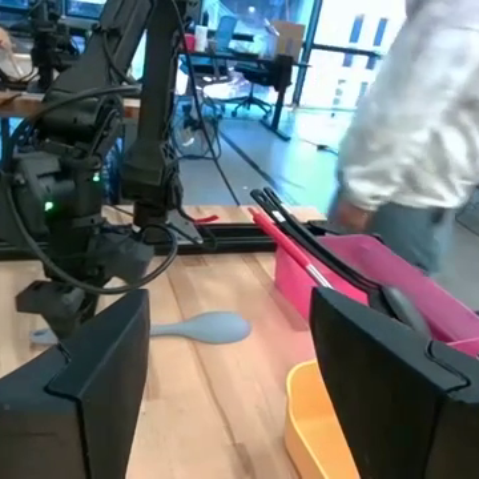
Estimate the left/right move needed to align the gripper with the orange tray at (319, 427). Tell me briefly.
Estimate: 0.118 m to the right.

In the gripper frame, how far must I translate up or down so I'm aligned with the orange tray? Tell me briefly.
0.290 m down.

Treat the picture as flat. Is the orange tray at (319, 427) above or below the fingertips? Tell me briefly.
In the picture, the orange tray at (319, 427) is below the fingertips.

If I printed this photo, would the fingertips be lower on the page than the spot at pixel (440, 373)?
No.

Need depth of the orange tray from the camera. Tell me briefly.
Roughly 0.450 m.

